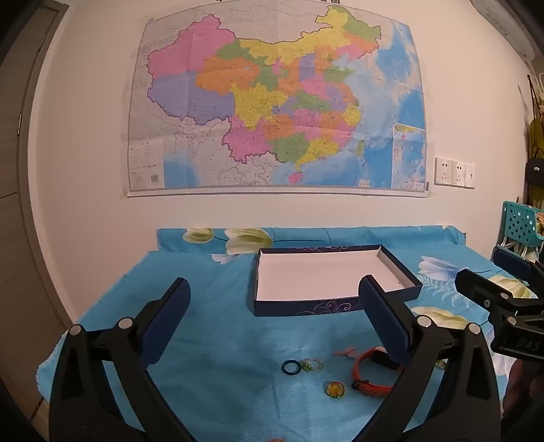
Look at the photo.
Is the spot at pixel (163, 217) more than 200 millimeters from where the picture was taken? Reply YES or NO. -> YES
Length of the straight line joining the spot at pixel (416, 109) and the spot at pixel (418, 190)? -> 253 millimeters
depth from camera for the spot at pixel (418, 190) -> 523 millimeters
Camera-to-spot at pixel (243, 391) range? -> 167 millimeters
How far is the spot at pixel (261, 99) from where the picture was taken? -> 460 millimeters
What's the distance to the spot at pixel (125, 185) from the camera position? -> 521 millimeters
